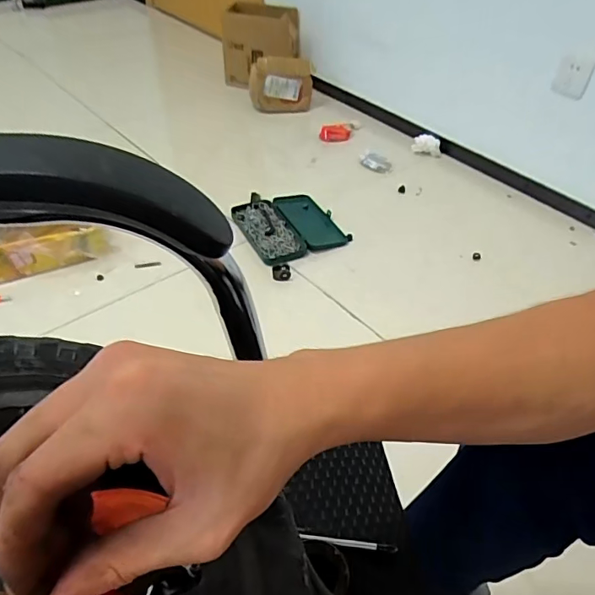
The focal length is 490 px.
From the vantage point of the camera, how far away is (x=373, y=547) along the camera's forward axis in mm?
305

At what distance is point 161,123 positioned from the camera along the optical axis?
1.710 meters

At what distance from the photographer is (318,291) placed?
117.9cm

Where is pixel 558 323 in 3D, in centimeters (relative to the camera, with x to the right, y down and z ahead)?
(14.2, 1.5, 26.4)

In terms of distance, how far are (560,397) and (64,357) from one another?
0.845ft

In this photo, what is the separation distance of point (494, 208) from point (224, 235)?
1.332 m

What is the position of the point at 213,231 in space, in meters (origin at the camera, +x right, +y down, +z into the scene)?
(-0.049, -0.038, 0.298)

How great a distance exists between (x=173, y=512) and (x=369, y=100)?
71.83 inches

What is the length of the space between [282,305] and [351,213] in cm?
37.4

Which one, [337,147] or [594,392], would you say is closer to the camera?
[594,392]

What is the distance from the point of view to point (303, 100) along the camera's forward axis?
1842 millimetres

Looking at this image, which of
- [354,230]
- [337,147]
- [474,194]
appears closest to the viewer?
[354,230]

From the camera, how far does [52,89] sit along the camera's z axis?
195.0cm

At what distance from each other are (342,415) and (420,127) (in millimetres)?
1684

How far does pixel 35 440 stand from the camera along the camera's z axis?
160 millimetres

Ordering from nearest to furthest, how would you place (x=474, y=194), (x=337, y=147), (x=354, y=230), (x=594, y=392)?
(x=594, y=392) < (x=354, y=230) < (x=474, y=194) < (x=337, y=147)

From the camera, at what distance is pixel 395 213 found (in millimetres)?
1427

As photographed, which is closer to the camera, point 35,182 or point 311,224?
point 35,182

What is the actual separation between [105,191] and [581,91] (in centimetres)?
148.3

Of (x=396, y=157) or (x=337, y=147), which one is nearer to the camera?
(x=396, y=157)

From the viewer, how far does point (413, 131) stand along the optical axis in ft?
5.679

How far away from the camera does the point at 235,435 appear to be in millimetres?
173

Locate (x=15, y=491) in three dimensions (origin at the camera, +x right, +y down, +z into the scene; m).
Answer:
(-0.086, 0.060, 0.149)
